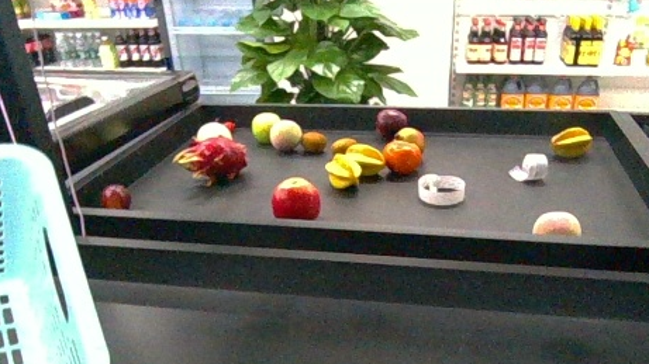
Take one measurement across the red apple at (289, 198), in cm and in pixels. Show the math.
Actual size ≈ 9.2 cm
Edge pixels: (272, 198), (320, 198)
Apparent size = 320 − 272 = 48 px
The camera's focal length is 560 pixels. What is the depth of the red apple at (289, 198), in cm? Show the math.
Depth = focal length × actual size / apparent size = 560 × 9.2 / 48 = 107.3 cm
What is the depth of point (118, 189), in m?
1.099
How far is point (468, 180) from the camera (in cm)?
125.1
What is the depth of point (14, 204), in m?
0.556
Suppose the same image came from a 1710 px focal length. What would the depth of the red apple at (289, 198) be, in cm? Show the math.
Depth = focal length × actual size / apparent size = 1710 × 9.2 / 48 = 327.7 cm
